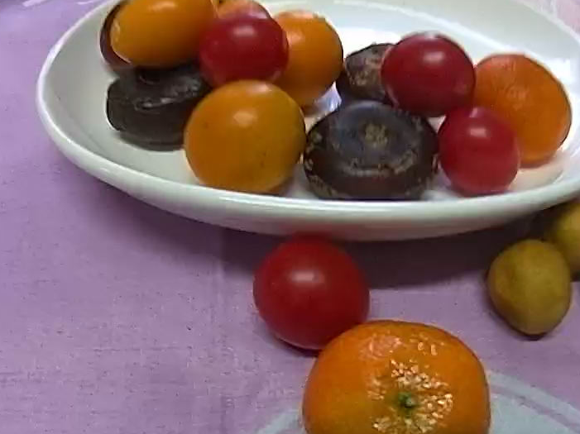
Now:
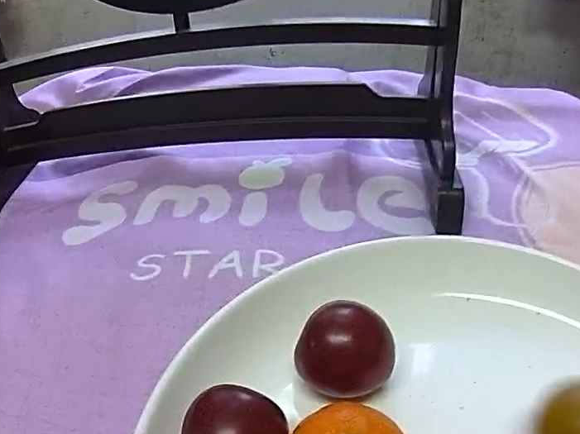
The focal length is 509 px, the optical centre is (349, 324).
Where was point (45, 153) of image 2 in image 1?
out of view
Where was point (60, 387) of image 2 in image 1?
[13, 65]
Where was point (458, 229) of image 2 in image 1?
out of view
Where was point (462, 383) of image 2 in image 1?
hidden
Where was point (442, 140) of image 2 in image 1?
out of view
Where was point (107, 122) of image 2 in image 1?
out of view
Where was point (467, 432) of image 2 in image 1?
hidden
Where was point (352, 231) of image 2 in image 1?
out of view
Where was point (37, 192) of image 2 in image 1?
out of view
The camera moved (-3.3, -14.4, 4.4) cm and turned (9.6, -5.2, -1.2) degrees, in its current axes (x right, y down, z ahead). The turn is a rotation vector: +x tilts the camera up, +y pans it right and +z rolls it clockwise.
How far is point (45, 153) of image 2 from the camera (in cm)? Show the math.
In image 1: out of view, so can't triangulate
Estimated depth: about 32.4 cm
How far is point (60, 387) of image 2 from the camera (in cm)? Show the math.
In image 1: (13, 65)
Lens distortion: too large to triangulate
Estimated depth: about 21.3 cm
